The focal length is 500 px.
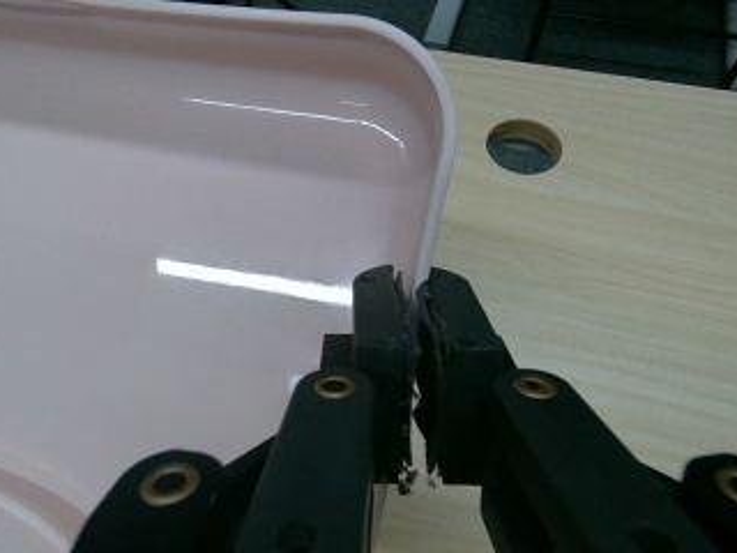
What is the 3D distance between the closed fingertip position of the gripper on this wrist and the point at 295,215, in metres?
0.074

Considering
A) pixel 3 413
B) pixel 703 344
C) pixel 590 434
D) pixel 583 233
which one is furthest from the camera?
pixel 583 233

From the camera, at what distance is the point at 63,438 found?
167 millimetres

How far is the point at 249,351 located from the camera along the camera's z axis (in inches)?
6.56

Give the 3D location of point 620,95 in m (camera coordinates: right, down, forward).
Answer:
(0.181, -0.130, 0.359)

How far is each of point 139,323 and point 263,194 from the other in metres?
0.063

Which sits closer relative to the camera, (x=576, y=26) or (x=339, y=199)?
(x=339, y=199)

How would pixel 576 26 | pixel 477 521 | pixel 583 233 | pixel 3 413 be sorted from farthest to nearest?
pixel 576 26 > pixel 583 233 > pixel 477 521 > pixel 3 413

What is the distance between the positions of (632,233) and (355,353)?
0.278 m

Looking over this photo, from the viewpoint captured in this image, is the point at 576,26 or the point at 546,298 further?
the point at 576,26

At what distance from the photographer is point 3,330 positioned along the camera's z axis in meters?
0.181

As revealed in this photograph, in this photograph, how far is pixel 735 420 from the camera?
0.810ft

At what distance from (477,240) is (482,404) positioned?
0.236m

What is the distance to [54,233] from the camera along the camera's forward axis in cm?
18.6

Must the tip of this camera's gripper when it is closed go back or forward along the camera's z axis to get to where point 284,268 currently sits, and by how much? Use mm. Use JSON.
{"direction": "forward", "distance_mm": 57}

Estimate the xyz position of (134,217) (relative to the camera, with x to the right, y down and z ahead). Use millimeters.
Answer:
(-85, -21, 182)

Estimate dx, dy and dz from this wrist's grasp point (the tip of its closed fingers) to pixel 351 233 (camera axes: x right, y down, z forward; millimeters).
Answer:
(-13, -21, 56)

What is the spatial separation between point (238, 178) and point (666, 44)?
1516mm

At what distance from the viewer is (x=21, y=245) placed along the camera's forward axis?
0.613 feet

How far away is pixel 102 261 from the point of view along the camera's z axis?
0.595 feet

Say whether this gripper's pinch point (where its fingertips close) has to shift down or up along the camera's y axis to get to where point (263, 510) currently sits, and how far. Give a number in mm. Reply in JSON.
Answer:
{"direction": "down", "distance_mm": 17}

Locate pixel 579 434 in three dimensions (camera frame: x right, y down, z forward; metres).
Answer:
(0.026, 0.019, 0.061)

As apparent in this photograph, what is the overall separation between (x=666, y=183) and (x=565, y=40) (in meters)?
1.212

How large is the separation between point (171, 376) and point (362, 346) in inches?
4.52

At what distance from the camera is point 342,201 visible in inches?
6.76

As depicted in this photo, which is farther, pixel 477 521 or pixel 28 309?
pixel 477 521

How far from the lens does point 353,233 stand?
0.553 feet
